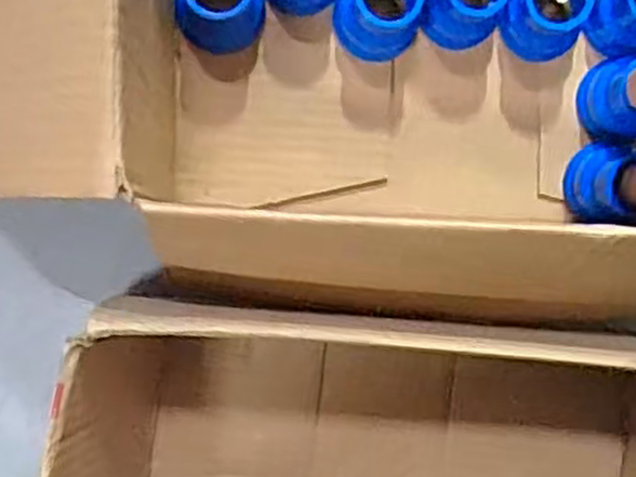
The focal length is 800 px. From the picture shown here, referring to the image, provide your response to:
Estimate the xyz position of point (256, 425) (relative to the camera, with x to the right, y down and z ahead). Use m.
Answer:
(-0.030, 0.095, 0.399)

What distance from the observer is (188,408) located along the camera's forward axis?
0.392 m

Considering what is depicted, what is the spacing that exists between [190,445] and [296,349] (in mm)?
71

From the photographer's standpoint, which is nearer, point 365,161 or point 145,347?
point 145,347

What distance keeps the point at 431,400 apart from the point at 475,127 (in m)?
0.143

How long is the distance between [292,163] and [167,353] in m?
0.111

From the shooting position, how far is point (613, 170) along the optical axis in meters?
0.373

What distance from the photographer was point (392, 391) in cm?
40.6

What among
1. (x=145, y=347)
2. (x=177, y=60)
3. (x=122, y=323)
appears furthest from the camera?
(x=177, y=60)

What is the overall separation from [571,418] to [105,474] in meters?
0.234

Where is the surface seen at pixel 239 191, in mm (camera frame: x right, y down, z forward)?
(-38, -22, 394)

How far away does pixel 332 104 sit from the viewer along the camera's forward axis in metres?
0.404

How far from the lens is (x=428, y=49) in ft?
1.334

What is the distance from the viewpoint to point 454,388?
40.5 centimetres

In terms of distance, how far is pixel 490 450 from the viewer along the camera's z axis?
1.348 feet

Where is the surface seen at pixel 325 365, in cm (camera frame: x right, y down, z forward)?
(0.4, 6.4, 39.9)

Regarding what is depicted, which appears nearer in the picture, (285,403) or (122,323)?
(122,323)

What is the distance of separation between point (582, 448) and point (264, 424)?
6.65 inches

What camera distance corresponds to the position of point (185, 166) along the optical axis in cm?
39.1

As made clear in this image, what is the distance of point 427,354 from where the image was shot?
404mm

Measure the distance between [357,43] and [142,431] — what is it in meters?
0.213

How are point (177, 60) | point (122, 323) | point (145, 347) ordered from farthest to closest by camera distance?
point (177, 60)
point (145, 347)
point (122, 323)

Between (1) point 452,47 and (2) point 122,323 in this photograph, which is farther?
(1) point 452,47
